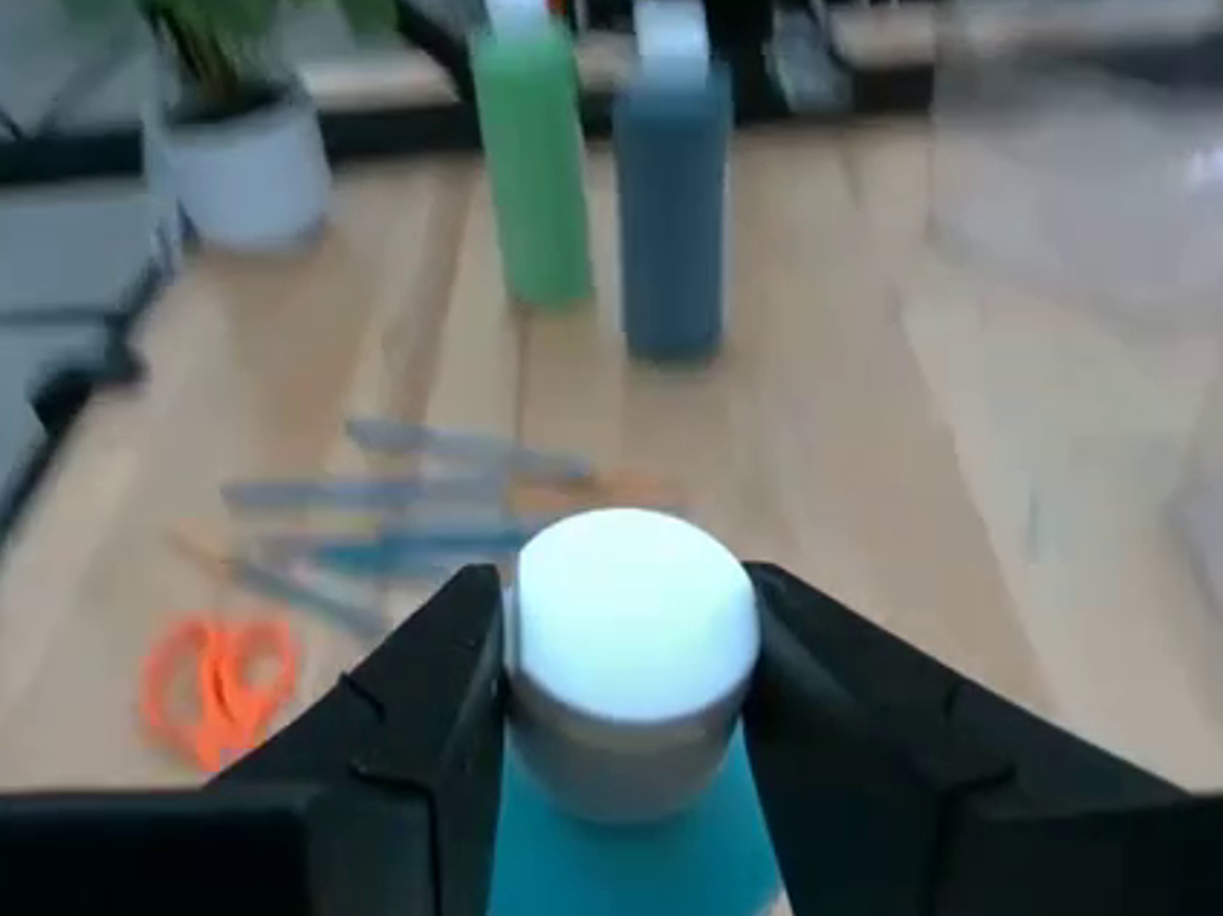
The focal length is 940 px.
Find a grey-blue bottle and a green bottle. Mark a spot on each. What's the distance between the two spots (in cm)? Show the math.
Grey-blue bottle: at (672, 122), depth ≈ 37.7 cm
Green bottle: at (524, 59), depth ≈ 42.4 cm
Difference in the image plane ≈ 7.5 cm
Depth difference = 42.4 − 37.7 = 4.7 cm
Distance = √(difference in the image plane² + depth difference²) = √(7.5² + 4.7²) = 8.9 cm
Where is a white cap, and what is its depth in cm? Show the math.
Position in the image: (631, 625)
Opposite edges: (633, 510), (633, 819)
Size in the image = 819 − 510 = 309 px
Actual size ≈ 3.2 cm
Distance from the camera = focal length × actual size ÷ size in the image = 940 × 3.2 ÷ 309 = 9.7 cm
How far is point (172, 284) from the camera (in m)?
0.584
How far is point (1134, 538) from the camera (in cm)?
35.5
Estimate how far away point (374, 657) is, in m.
0.079
